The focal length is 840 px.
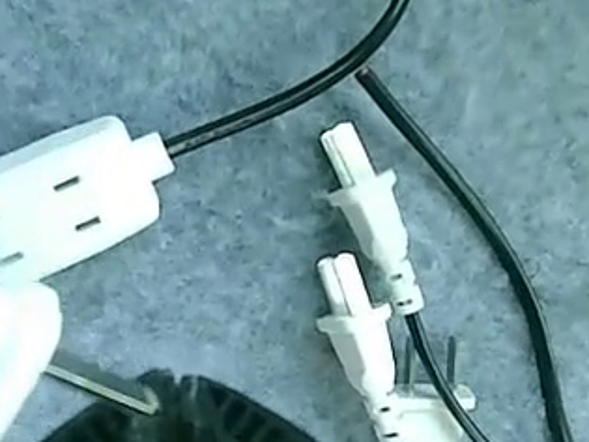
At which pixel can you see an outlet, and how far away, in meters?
(55,199), 0.212 meters

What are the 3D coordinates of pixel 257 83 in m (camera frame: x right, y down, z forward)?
(-0.011, -0.039, 0.238)

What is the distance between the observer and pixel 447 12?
0.800ft

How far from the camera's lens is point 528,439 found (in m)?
0.254

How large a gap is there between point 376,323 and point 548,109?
81 millimetres

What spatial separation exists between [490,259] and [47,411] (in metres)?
0.135

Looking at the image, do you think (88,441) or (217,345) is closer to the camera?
(88,441)

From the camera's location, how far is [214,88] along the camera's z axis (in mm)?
237

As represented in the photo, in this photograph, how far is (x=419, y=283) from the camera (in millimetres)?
247

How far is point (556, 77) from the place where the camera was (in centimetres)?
24.9

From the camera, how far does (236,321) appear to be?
24.1 cm

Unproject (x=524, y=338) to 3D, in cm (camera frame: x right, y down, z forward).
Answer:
(6.7, 3.4, 25.2)

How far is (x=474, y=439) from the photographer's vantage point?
9.65 inches

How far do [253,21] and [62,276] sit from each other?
90 mm

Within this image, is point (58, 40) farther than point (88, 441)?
Yes

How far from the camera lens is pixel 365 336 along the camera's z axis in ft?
0.749

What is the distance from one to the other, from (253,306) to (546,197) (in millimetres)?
91
